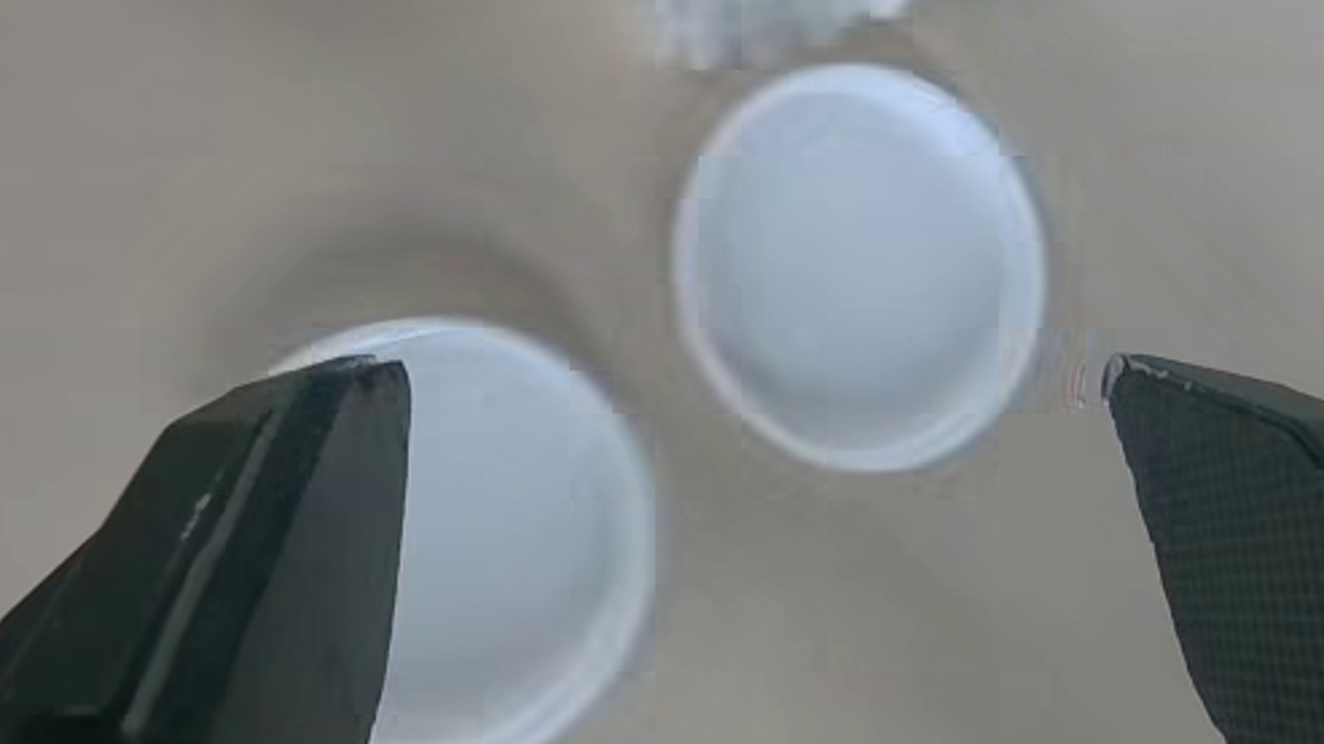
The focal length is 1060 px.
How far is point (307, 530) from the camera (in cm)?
7.0
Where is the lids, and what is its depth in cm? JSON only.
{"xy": [863, 267], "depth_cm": 18.6}
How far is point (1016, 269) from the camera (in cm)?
19.6
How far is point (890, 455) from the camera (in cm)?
18.2
